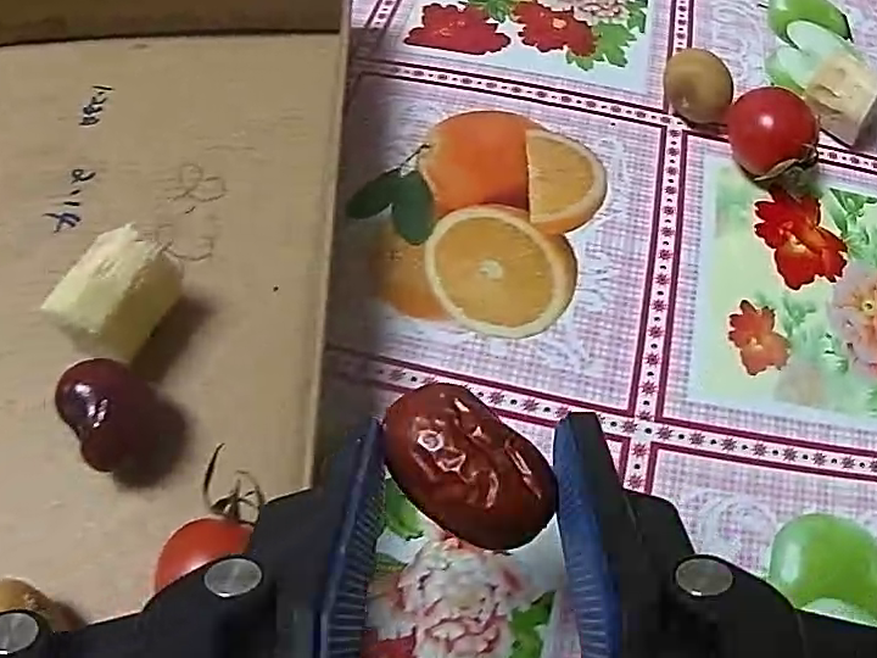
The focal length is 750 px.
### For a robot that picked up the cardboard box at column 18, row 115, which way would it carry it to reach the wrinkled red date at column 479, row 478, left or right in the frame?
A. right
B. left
A.

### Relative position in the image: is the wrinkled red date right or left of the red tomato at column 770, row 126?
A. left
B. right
A.

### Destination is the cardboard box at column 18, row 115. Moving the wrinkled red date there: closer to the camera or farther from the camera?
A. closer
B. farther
B.

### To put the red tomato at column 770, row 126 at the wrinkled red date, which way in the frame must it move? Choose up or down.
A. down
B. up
A.

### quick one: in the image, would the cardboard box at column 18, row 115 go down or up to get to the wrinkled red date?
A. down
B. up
A.

